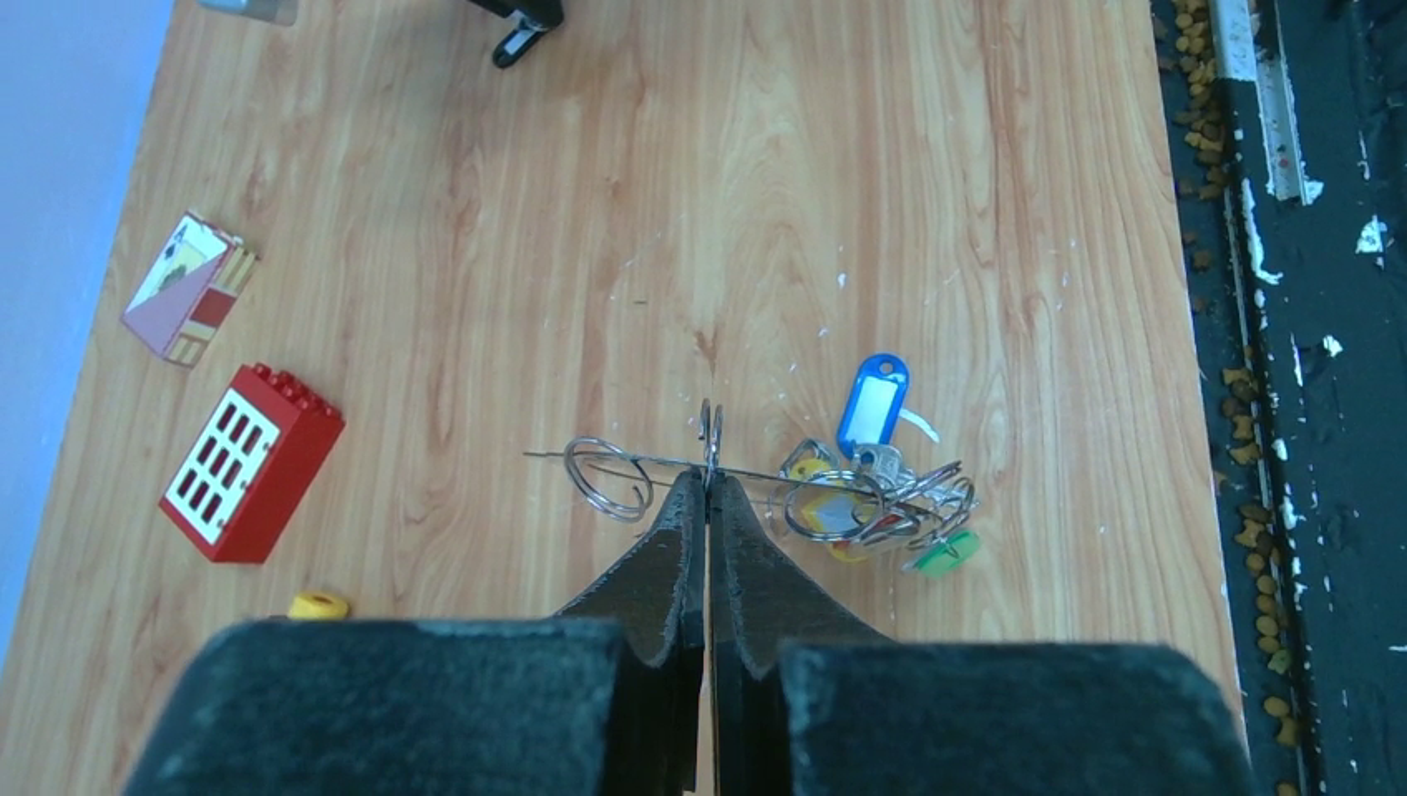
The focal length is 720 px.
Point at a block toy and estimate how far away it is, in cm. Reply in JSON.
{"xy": [271, 430], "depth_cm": 39.3}
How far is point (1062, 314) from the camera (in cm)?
29.4
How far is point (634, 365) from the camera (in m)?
0.359
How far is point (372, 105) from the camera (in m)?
0.480
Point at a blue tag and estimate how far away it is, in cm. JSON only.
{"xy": [881, 377], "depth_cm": 30.1}
